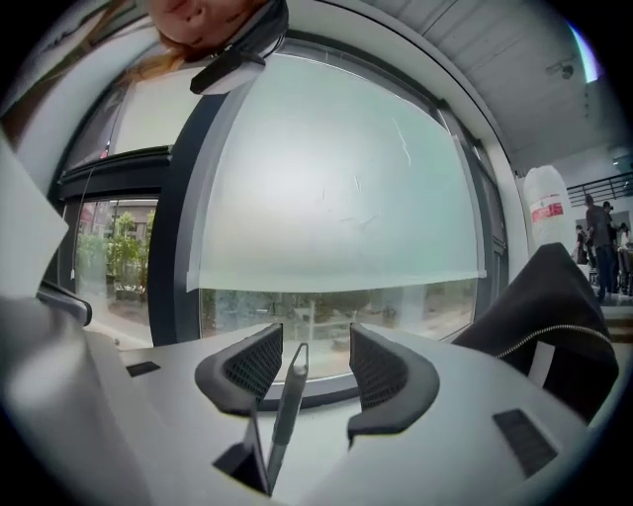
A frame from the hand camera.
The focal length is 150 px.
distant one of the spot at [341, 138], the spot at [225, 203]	The spot at [341, 138].
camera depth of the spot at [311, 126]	48.8 cm.
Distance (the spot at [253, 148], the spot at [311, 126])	24.7 cm.
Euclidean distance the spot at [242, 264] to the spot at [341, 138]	59.4 cm.
